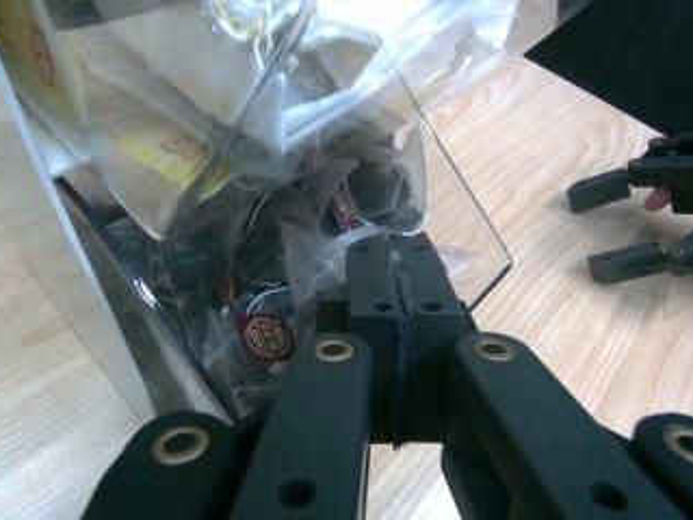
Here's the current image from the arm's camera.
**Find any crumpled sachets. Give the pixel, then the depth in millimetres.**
(263, 261), 163 mm

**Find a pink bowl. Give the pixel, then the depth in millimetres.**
I'd need a view that shows the pink bowl, and this one doesn't.

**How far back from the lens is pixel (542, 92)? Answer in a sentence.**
From where the picture was taken, pixel (542, 92) is about 458 mm away.

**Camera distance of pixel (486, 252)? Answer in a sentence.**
Pixel (486, 252) has a depth from the camera of 195 mm.

